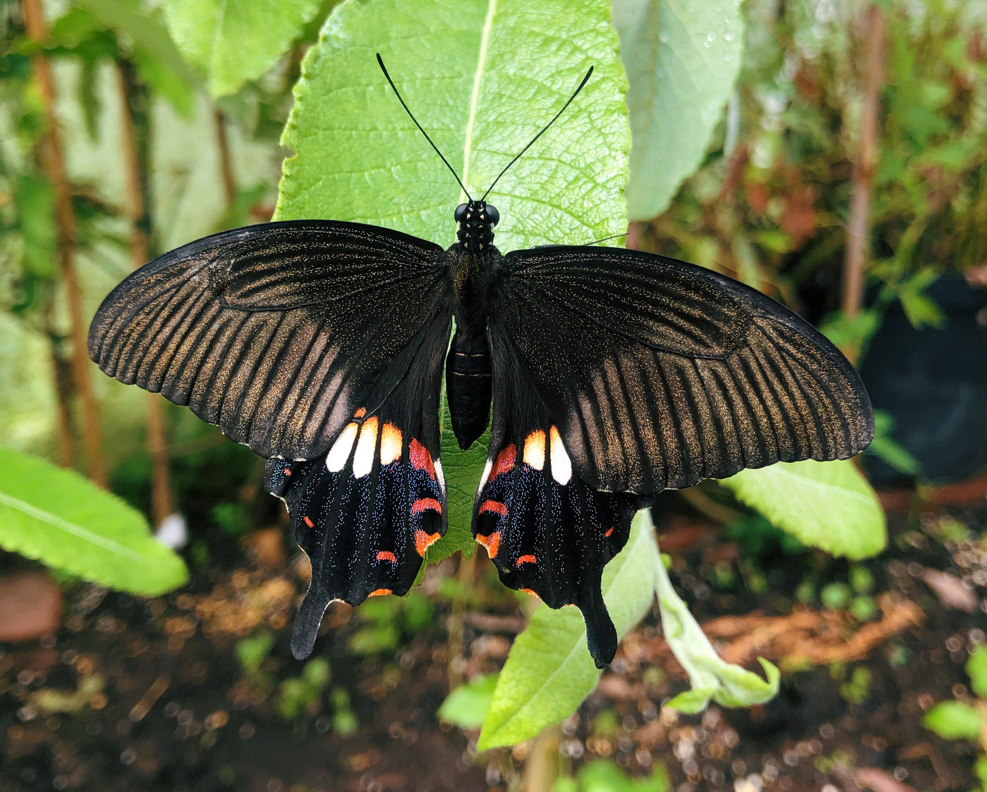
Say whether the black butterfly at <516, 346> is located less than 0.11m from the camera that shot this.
no
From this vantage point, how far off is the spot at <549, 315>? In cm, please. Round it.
about 14cm
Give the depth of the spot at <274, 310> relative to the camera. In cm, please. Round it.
about 14cm
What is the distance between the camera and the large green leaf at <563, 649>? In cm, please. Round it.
about 14cm
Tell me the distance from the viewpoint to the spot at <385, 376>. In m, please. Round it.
about 0.15m
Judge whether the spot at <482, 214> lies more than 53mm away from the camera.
yes
